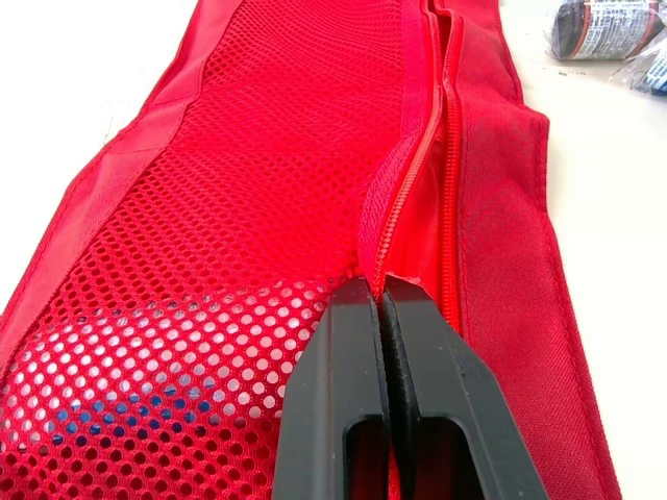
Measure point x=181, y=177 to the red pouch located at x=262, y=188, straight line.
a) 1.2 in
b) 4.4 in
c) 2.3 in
a
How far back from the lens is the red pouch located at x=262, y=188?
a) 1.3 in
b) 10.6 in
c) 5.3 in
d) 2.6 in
c
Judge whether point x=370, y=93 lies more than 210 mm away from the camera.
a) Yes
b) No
b
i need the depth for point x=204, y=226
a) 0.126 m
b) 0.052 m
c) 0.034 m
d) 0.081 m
a
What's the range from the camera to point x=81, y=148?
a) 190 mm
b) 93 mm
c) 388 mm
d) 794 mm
a
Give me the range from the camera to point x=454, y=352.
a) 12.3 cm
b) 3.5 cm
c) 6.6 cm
c
